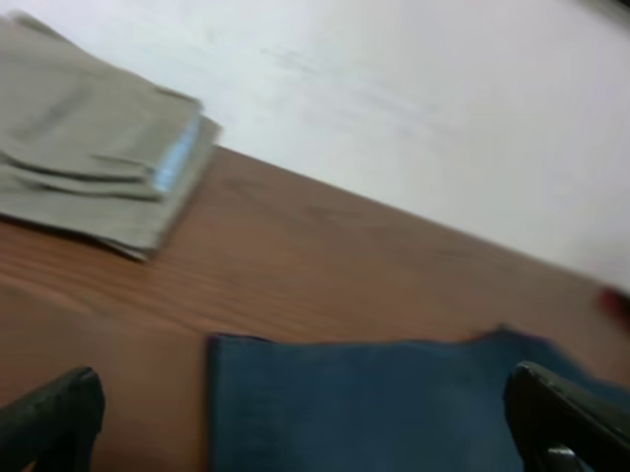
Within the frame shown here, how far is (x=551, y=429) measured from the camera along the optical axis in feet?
0.264

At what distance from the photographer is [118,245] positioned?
0.329 m

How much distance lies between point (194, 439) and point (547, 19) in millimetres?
623

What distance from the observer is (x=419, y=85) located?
0.579m

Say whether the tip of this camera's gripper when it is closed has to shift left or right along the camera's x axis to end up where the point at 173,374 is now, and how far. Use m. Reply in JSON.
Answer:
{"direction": "left", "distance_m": 0.089}

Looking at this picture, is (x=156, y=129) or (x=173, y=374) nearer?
(x=173, y=374)

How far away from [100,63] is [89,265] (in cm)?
27.7

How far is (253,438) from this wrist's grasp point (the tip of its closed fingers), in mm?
191

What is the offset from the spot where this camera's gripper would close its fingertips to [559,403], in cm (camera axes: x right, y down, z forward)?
(4.7, -0.4, -1.8)

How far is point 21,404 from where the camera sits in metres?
0.071

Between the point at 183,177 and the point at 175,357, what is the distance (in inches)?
7.55

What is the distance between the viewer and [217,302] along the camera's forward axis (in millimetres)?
348

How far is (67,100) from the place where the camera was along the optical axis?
40.7 cm

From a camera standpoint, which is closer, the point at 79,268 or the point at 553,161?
the point at 79,268

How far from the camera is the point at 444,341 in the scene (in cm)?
44.5

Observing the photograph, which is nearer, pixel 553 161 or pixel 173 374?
pixel 173 374

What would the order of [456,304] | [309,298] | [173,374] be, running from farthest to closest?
[456,304]
[309,298]
[173,374]

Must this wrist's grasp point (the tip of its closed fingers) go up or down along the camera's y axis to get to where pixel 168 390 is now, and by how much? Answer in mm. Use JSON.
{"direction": "down", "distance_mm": 63}

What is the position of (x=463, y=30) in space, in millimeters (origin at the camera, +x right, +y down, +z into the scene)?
(190, -263, 546)

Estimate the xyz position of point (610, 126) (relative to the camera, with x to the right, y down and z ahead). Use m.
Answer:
(0.447, -0.166, 0.648)

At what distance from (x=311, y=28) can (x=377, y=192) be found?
0.841ft

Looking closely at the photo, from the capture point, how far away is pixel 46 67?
0.428m

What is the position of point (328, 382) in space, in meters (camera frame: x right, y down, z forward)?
(0.010, 0.111, 0.323)

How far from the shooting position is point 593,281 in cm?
83.2

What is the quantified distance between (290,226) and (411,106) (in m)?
0.252

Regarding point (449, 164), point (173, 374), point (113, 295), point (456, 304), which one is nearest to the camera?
point (173, 374)

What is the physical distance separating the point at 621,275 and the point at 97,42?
38.38 inches
